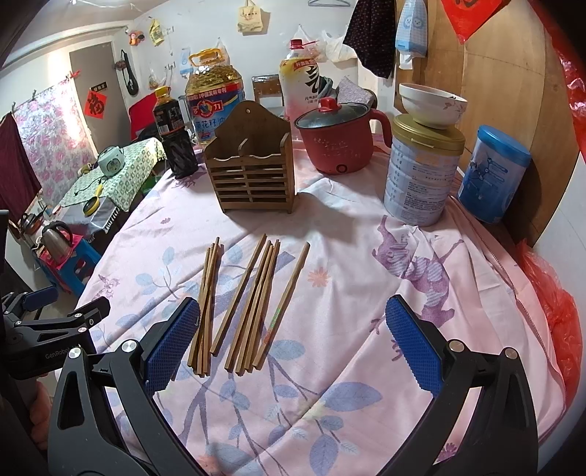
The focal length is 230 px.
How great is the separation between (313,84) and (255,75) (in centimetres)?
212.0

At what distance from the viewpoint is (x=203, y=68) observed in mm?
452

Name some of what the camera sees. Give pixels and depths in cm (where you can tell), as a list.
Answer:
- red electric pot (336,139): 40.7 cm
- blue canister (490,175)

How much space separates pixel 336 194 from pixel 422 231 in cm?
18.3

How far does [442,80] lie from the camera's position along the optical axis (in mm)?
507

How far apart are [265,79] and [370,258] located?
8.125 ft

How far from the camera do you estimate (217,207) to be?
0.45m

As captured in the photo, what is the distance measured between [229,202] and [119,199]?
56.07 inches

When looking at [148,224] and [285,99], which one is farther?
[285,99]

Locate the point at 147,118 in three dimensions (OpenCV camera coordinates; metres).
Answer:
(-1.759, -1.392, 2.023)

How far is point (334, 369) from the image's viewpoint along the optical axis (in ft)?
0.72

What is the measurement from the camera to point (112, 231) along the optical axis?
4.449 ft

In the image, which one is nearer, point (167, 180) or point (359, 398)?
point (359, 398)

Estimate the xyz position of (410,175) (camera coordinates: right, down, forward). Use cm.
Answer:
(18.5, -9.4, 31.6)

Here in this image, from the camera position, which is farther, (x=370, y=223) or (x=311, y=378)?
(x=370, y=223)

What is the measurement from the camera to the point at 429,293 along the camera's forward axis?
0.871 ft

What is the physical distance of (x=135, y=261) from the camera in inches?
13.85

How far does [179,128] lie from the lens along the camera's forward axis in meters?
0.48
